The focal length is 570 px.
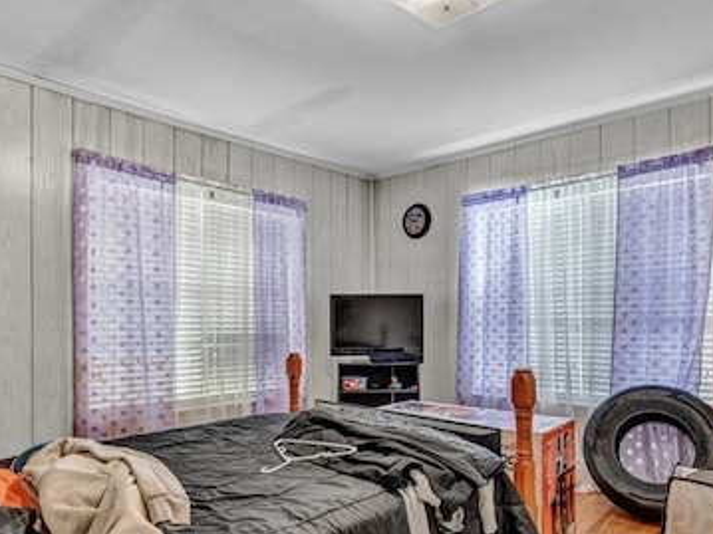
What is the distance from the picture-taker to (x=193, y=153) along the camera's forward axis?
157 inches

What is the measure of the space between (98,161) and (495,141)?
2708 mm

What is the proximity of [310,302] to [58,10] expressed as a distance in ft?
8.60

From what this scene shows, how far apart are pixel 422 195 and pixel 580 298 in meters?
1.68

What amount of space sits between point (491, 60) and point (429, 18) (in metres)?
0.67

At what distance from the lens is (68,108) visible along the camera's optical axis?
3381 mm

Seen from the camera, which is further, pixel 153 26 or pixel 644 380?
pixel 644 380

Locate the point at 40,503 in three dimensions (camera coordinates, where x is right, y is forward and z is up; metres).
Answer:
(-0.74, 1.30, -0.56)

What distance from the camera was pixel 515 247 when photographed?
13.8 feet

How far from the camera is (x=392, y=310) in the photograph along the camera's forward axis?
4443 mm

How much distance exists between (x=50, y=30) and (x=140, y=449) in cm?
196

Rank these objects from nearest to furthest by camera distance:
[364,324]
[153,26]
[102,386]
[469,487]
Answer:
[469,487] → [153,26] → [102,386] → [364,324]

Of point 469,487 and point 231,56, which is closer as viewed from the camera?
point 469,487

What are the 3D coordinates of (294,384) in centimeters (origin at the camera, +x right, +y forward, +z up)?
(-35, 323, -68)

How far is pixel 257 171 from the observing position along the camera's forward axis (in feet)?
14.4

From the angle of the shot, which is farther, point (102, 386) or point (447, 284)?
point (447, 284)

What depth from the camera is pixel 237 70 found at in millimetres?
3192

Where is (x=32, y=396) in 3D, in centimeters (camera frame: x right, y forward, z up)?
(-176, 307, -71)

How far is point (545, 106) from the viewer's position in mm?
3688

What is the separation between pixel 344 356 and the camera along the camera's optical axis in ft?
15.0

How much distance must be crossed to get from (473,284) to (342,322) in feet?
3.47

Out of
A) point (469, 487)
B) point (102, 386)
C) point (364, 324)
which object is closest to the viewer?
point (469, 487)

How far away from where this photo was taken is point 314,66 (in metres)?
3.17
